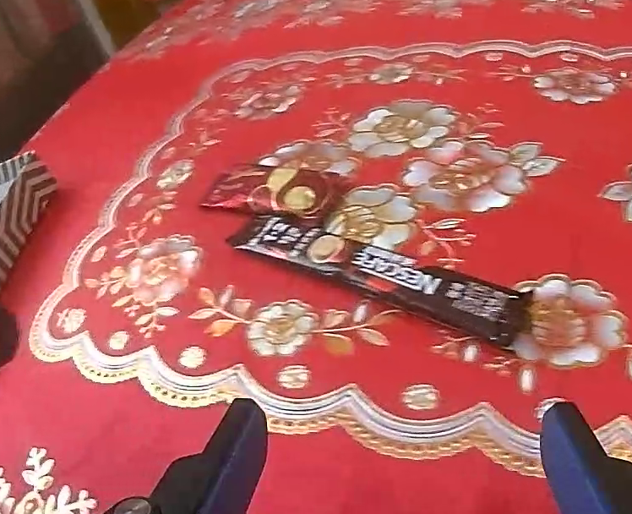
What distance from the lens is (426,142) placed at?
268mm

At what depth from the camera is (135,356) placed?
23.6 cm

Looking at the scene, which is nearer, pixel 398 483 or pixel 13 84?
pixel 398 483

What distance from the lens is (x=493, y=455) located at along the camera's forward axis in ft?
0.507

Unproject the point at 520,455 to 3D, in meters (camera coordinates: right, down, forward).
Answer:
(0.065, 0.065, 0.151)

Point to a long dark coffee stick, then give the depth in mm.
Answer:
[379,267], 209 mm

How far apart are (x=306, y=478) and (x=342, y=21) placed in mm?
366

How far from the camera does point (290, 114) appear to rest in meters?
0.328

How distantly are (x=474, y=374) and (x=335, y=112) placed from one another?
195 mm

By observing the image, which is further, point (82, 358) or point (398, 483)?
point (82, 358)

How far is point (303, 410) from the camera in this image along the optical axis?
0.190 metres

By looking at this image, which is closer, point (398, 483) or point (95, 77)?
point (398, 483)

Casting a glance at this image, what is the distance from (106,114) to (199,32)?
0.142 metres

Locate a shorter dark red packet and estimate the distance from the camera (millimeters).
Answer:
(274,191), 262 millimeters

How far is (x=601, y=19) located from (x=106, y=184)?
37.5 centimetres

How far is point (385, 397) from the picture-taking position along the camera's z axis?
0.182m

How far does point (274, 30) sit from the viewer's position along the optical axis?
1.447ft

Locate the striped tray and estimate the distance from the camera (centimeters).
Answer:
[3,225], 32.3 centimeters

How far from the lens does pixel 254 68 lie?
0.397 metres

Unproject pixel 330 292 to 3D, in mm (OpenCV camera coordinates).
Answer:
(6, 15, 222)
